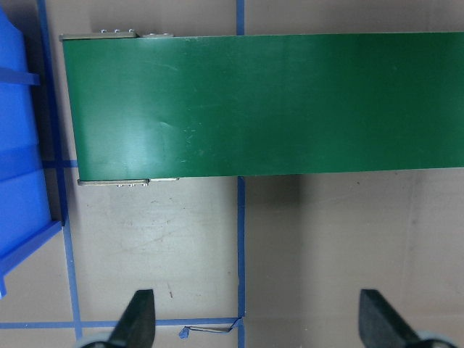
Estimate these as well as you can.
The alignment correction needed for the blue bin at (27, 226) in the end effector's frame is 25.8 centimeters left and 3.0 centimeters down.
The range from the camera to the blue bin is 39.8 centimeters.
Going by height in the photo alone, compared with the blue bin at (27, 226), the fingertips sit lower.
